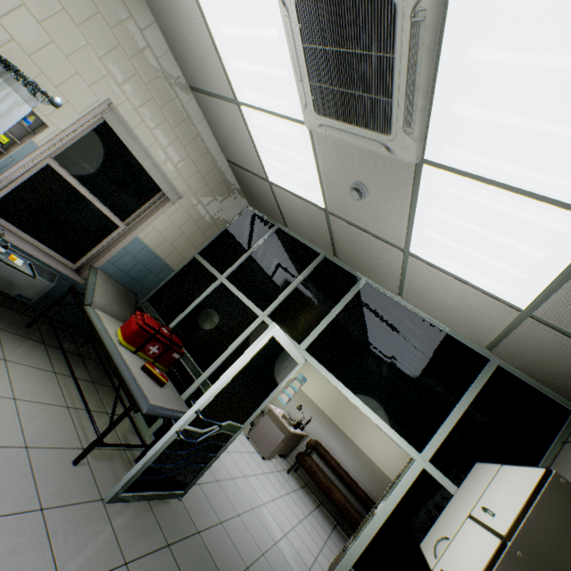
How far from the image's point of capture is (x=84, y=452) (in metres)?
2.37

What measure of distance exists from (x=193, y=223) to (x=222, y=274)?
92cm

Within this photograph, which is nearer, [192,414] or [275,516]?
[192,414]

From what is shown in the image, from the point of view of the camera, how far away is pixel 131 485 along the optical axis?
2416mm

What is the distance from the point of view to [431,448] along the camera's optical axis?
2.65 meters

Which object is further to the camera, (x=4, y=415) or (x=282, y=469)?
(x=282, y=469)

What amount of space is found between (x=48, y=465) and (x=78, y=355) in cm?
184

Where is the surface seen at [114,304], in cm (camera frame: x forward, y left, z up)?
(362, 216, -24)

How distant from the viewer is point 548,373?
247 centimetres

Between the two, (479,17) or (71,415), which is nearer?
(479,17)

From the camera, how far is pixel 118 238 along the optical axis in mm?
3859

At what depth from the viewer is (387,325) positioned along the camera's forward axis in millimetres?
3348

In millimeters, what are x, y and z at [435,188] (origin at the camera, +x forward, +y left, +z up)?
(1911, -1006, 648)

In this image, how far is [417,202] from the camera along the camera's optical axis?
2125mm

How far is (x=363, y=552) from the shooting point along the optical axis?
244 cm

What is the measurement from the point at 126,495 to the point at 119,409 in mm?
1314

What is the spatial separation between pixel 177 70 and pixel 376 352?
3.92m

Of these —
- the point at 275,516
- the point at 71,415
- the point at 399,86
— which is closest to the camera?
the point at 399,86

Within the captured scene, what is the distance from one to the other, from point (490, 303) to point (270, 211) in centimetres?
315

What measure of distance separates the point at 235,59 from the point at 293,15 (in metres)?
0.96

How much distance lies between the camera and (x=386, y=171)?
212 centimetres

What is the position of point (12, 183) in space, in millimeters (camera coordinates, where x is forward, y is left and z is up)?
(2873, 2752, 1028)

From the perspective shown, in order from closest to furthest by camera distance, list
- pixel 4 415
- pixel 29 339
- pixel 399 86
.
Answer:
pixel 399 86, pixel 4 415, pixel 29 339
